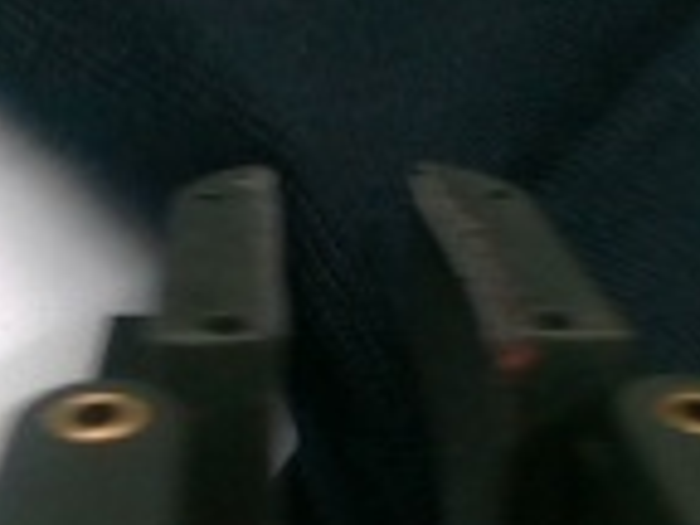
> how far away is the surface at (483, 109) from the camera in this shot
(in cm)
15.9 centimeters.
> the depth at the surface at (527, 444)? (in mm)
87 millimeters.
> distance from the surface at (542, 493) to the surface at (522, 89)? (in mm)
88 millimeters.
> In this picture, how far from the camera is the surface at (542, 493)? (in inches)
3.5 inches.
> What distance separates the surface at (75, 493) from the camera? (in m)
0.068 meters.
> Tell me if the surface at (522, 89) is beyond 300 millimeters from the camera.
No.
